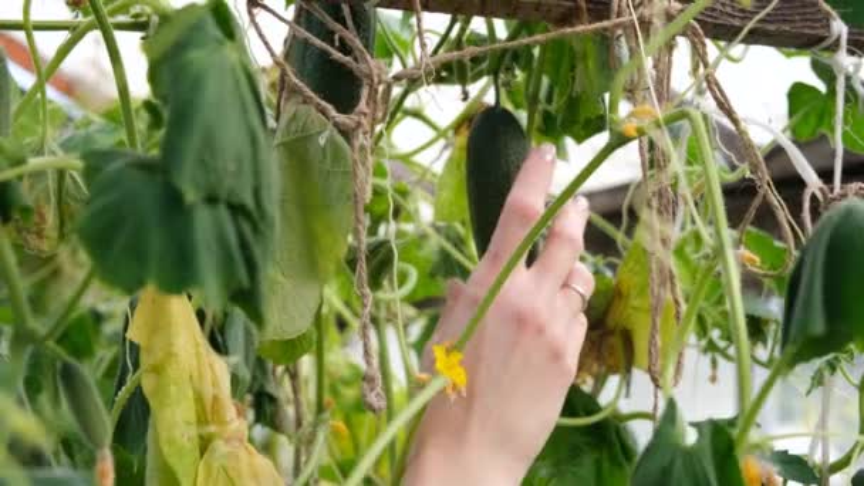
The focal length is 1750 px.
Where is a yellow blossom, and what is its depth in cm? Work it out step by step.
Location: (451, 368)
Opposite edges: (441, 344), (462, 395)
Apparent size = sqrt((462 - 441)^2 + (395 - 344)^2) = 55 px
True size: about 2.9 cm
Distance = focal length * true size / apparent size = 1750 * 2.9 / 55 = 92.3 cm
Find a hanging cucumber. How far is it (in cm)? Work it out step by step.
Location: (493, 169)
Opposite edges: (482, 253), (499, 105)
Apparent size = sqrt((499 - 482)^2 + (253 - 105)^2) = 149 px
True size: about 9.7 cm
Distance = focal length * true size / apparent size = 1750 * 9.7 / 149 = 113.9 cm
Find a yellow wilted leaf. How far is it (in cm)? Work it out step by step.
Location: (637, 303)
Opposite edges: (640, 223), (643, 368)
Apparent size = sqrt((643 - 640)^2 + (368 - 223)^2) = 145 px
True size: about 10.4 cm
Distance = focal length * true size / apparent size = 1750 * 10.4 / 145 = 125.5 cm
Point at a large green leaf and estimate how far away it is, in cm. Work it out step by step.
Location: (309, 219)
Opposite edges: (294, 336), (320, 114)
Apparent size = sqrt((320 - 294)^2 + (336 - 114)^2) = 224 px
True size: about 12.5 cm
Distance = focal length * true size / apparent size = 1750 * 12.5 / 224 = 97.7 cm
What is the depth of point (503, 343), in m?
1.023
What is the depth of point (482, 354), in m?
1.022
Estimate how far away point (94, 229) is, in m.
0.698
